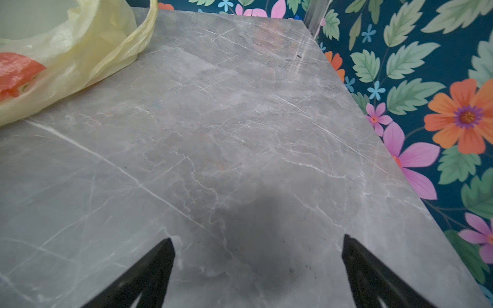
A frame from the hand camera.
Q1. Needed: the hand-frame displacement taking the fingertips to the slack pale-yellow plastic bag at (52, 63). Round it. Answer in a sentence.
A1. Move the gripper 19 cm to the left, 8 cm up and 11 cm forward.

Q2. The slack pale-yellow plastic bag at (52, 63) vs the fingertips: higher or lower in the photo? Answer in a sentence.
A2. In the photo, the slack pale-yellow plastic bag at (52, 63) appears higher than the fingertips.

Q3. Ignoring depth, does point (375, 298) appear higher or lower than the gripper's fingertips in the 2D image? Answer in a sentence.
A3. Point (375, 298) is lower in the 2D image.

